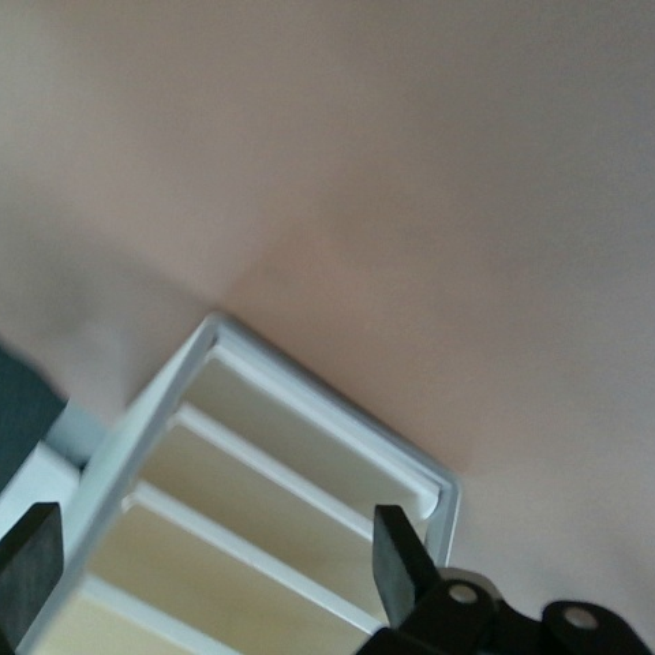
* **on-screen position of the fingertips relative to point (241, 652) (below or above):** above
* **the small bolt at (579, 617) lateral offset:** right by 7.0cm
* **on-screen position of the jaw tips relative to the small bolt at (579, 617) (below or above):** above
